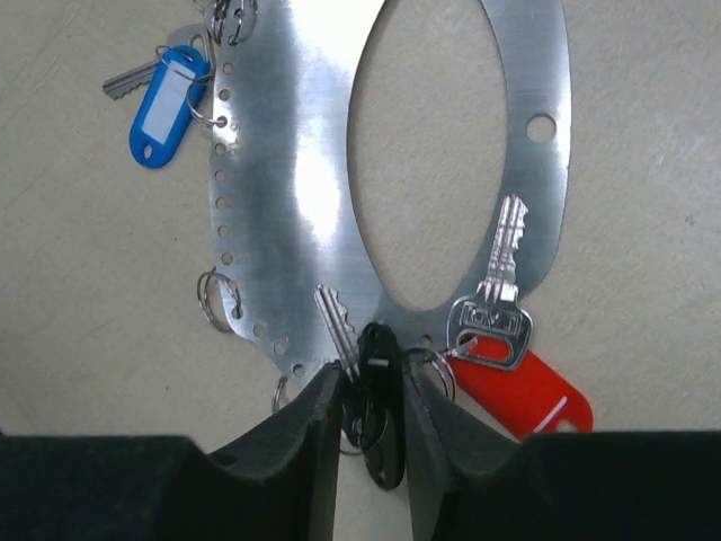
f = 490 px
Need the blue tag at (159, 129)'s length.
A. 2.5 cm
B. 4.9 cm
B.
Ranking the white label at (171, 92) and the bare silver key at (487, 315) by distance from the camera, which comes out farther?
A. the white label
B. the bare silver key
A.
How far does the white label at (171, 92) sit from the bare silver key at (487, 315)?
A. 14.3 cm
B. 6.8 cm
A.
